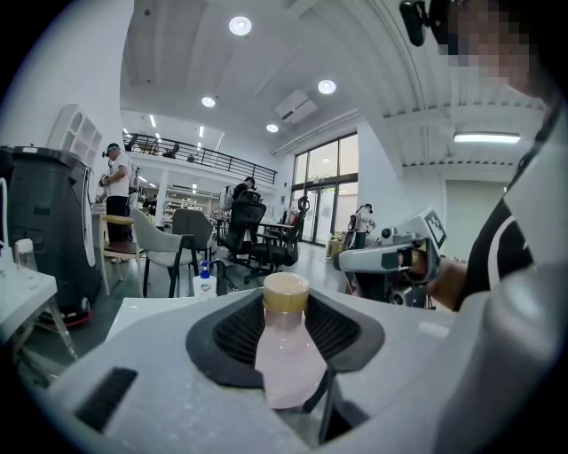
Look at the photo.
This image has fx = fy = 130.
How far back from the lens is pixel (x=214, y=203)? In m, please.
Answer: ~6.084 meters
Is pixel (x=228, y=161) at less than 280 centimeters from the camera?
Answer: nope
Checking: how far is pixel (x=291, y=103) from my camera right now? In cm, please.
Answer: ~392.6 centimeters
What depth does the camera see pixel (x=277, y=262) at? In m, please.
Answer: ~1.449 meters
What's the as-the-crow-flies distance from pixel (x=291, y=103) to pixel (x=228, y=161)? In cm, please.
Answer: ~383.5 centimeters
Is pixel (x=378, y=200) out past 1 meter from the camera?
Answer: yep
